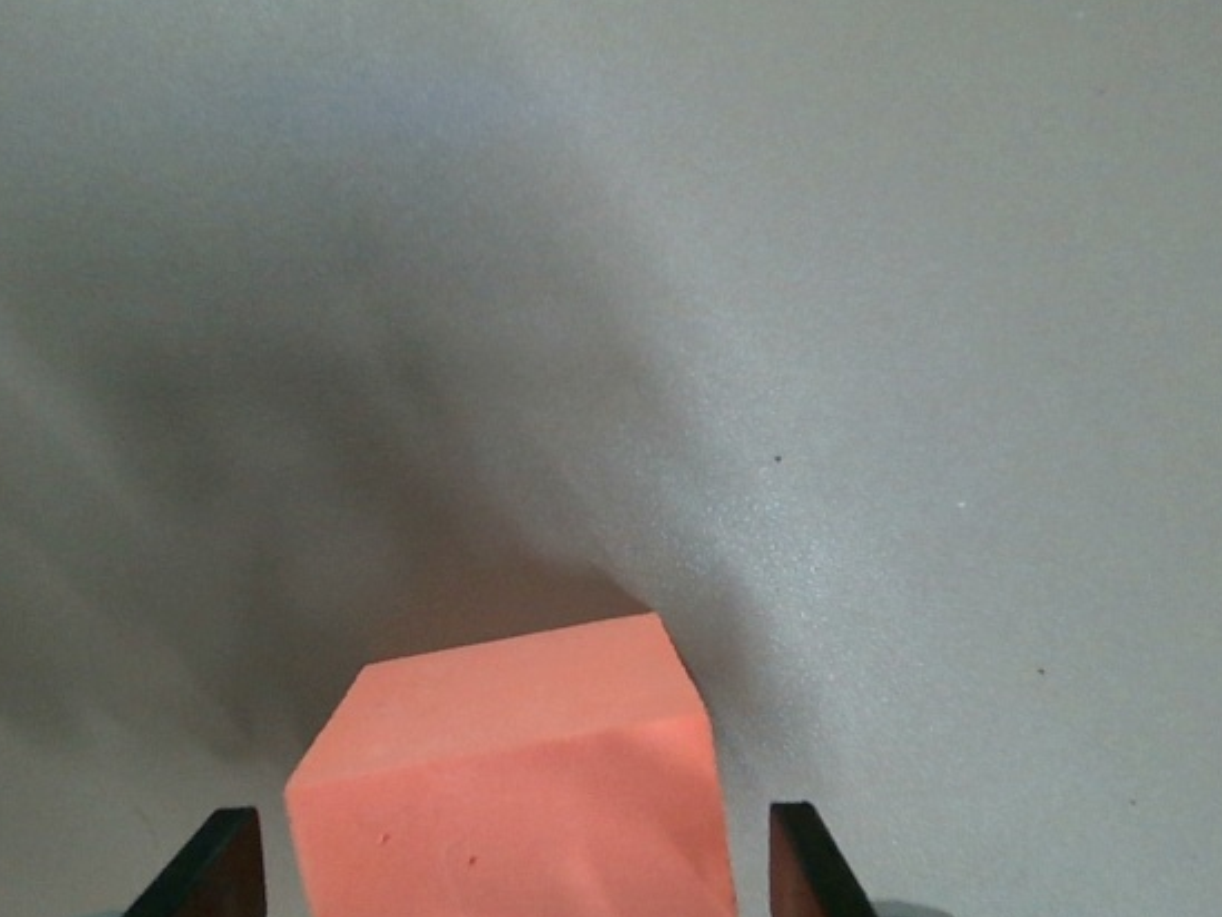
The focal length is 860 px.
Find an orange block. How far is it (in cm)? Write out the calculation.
Location: (508, 802)
Edge pixels: (307, 887), (722, 820)
Size in the image = √((722 − 307)² + (887 − 820)²) = 420 px
Real size ≈ 5.8 cm
Depth = focal length × real size ÷ size in the image = 860 × 5.8 ÷ 420 = 11.9 cm
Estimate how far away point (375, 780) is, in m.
0.117
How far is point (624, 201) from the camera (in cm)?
16.8
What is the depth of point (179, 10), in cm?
16.1
